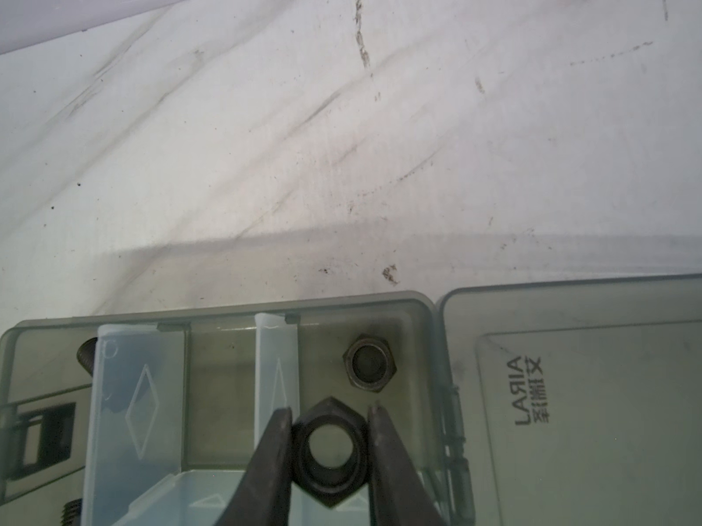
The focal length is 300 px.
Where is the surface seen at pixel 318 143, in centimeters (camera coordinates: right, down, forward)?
(-2.1, -7.0, 18.4)

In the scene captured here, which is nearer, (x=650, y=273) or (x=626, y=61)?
(x=650, y=273)

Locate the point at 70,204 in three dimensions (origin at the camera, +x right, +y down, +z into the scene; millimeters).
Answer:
(-197, -38, 191)

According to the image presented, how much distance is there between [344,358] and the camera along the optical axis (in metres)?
0.149

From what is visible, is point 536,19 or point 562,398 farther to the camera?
point 536,19

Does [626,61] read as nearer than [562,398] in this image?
No

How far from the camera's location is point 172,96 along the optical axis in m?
0.199

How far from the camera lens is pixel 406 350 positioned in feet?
0.507

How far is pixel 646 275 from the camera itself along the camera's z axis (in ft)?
0.515

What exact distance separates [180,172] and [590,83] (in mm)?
252

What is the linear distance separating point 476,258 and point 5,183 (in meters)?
0.331

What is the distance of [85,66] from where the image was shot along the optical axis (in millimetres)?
212

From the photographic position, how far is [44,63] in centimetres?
21.6

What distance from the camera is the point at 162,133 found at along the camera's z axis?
195mm

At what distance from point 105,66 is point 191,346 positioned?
0.216 m

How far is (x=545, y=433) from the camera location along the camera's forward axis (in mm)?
132

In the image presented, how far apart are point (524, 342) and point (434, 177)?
0.300ft
